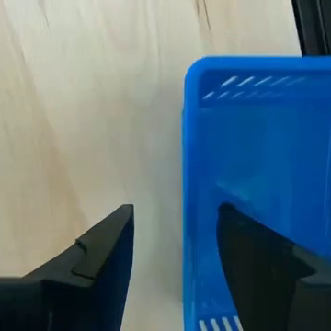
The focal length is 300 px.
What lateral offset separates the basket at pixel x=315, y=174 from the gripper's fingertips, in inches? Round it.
right: 4 in

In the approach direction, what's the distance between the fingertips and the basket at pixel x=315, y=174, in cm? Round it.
about 7 cm

